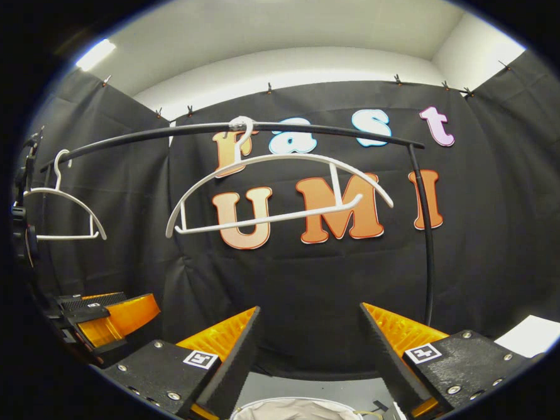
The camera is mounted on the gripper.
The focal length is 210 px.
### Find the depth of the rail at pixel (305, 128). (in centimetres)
36.1

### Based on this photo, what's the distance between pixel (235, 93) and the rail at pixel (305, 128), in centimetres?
126.1

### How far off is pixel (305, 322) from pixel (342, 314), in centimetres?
18.6

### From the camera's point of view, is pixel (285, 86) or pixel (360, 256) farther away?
pixel (285, 86)

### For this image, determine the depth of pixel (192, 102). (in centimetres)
137.1

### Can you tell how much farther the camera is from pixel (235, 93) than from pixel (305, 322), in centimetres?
42.6

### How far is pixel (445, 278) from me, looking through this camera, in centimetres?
67.6

